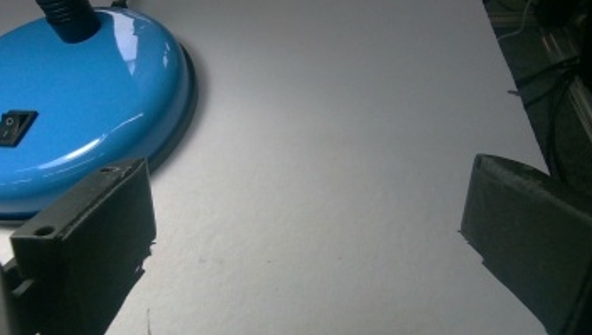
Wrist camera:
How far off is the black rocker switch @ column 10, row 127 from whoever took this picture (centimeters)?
16.0 cm
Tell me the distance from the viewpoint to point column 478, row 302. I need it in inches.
5.2 in
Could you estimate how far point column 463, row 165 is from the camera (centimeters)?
16.5 cm
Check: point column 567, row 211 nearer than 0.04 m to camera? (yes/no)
no
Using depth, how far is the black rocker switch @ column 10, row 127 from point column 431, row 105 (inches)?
7.8 in
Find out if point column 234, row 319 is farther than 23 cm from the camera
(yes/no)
no
